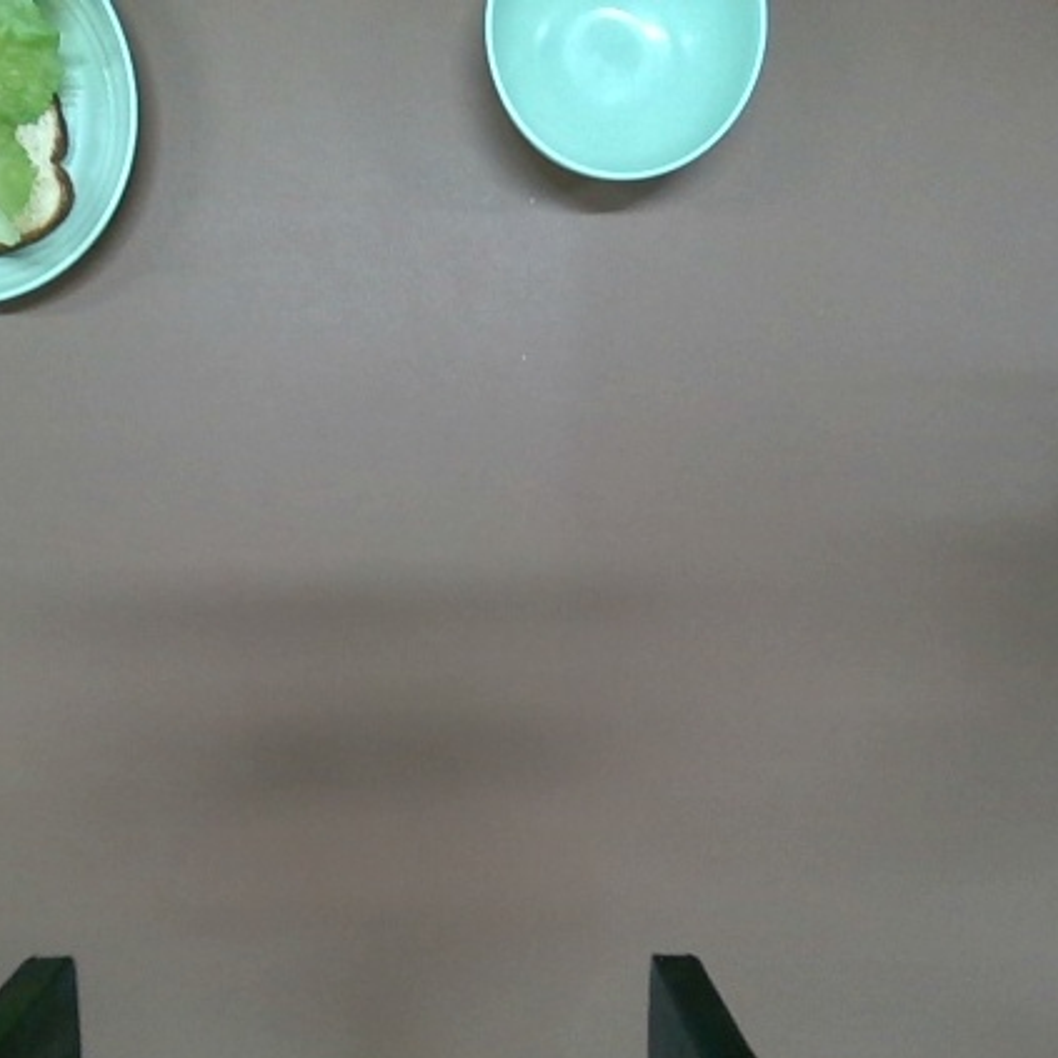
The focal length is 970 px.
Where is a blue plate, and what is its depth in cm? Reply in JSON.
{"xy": [624, 88], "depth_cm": 49.9}
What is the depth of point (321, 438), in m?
0.55
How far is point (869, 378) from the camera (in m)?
0.55
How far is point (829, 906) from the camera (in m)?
0.62
